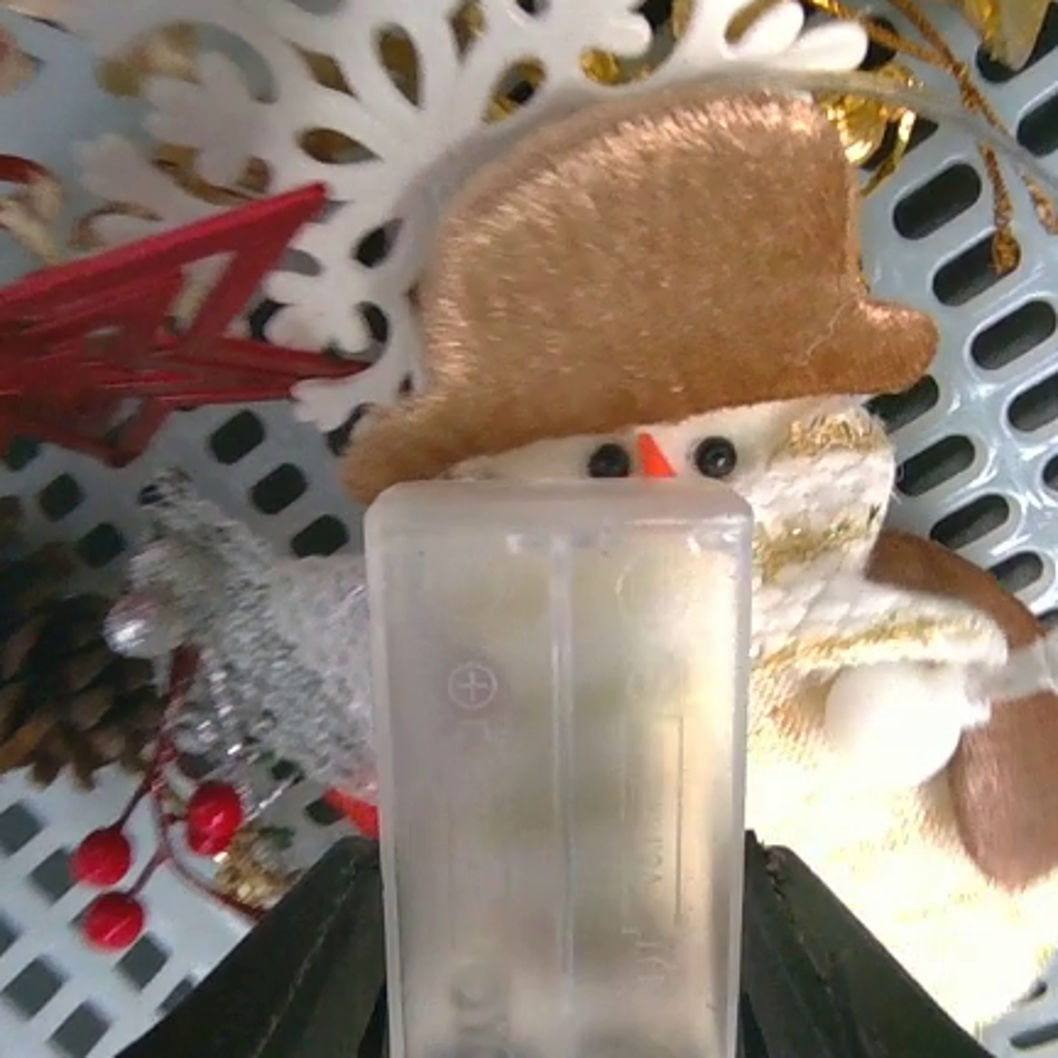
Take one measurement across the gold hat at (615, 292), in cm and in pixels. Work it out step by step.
Real size ≈ 3.1 cm
Edges: (578, 114), (644, 426)
Apparent size = √((644 − 578)² + (426 − 114)²) = 319 px
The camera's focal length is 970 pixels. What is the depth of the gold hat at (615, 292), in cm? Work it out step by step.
Depth = focal length × real size ÷ apparent size = 970 × 3.1 ÷ 319 = 9.4 cm
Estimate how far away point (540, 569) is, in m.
0.082
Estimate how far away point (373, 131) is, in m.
0.097
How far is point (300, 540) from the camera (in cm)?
14.0
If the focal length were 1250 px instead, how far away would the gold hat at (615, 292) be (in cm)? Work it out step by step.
Depth = focal length × real size ÷ apparent size = 1250 × 3.1 ÷ 319 = 12.1 cm
